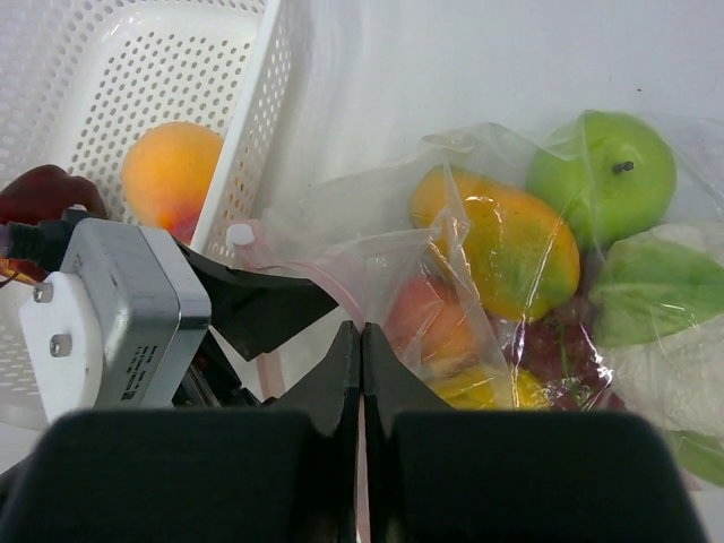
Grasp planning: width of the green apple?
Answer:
Width-wise, the green apple comes in at 0.067 m.
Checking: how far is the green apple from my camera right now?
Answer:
The distance from the camera to the green apple is 0.243 m.
